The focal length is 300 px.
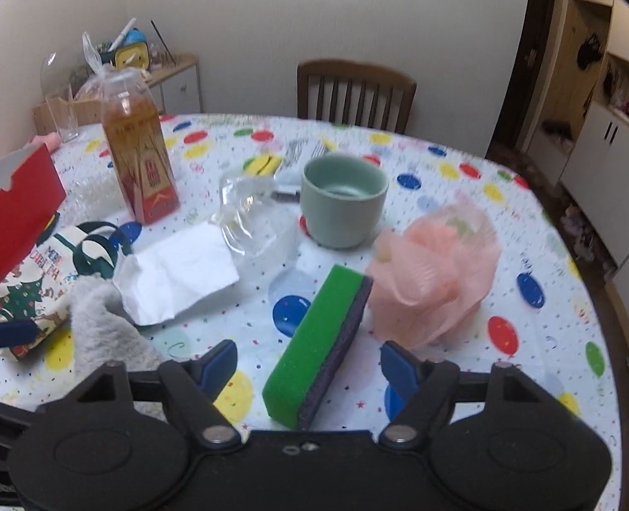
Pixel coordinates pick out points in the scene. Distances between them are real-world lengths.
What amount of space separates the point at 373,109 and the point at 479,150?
1.719 ft

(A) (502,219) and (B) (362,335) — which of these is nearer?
(B) (362,335)

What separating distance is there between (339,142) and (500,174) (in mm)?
324

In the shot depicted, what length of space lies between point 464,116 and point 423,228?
1.170 metres

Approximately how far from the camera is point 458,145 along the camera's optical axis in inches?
47.70

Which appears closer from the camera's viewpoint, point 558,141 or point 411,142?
point 411,142

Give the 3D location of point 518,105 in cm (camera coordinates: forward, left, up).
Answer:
(224.7, -197.0, 148.5)

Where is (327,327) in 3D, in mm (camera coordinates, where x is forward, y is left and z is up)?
(187, -8, -44)

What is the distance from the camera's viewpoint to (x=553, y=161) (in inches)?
79.35

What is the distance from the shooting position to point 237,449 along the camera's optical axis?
0.050 m

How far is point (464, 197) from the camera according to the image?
0.436 metres

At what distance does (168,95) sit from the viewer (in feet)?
3.008

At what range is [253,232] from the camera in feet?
0.922

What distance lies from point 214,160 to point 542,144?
9.753ft

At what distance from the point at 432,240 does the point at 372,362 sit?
11.1 centimetres

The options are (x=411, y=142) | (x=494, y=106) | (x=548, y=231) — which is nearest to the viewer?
(x=548, y=231)

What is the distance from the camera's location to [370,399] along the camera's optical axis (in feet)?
0.726

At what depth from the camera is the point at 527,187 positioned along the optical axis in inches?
19.54

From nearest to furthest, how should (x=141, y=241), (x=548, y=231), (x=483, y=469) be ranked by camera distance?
(x=483, y=469)
(x=141, y=241)
(x=548, y=231)

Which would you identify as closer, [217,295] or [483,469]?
[483,469]

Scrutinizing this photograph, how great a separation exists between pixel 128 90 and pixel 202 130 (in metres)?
0.311

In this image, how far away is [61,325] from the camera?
23.6 cm

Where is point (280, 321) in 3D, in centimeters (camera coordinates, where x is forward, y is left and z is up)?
(26.7, 3.0, -5.8)
